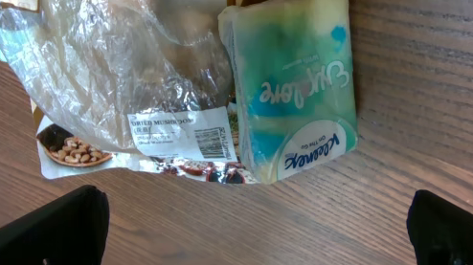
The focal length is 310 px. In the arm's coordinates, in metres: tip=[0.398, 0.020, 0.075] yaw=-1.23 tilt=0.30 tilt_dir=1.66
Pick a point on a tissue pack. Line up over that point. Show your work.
Tissue pack: at (297, 85)
Spot straight below the gripper: (276, 149)
Error right in the picture ~ 0.005 m
Error up in the picture ~ 0.025 m
Picture right, in the arm's axes = (cos(yaw), sin(yaw)) = (cos(-1.23), sin(-1.23)) = (0.334, -0.942)
Picture up, in the arm's axes = (-sin(yaw), cos(yaw)) = (0.942, 0.334)
Move = error right * picture right + error up * picture up = 0.005 * (0.334, -0.942) + 0.025 * (0.942, 0.334) = (0.025, 0.004) m
Target = tip + move = (0.398, 0.020) + (0.025, 0.004) = (0.423, 0.024) m
Distance to move = sqrt(0.025**2 + 0.004**2) = 0.025 m
Lined up already (within 0.02 m)? 0.025 >= 0.02, so no
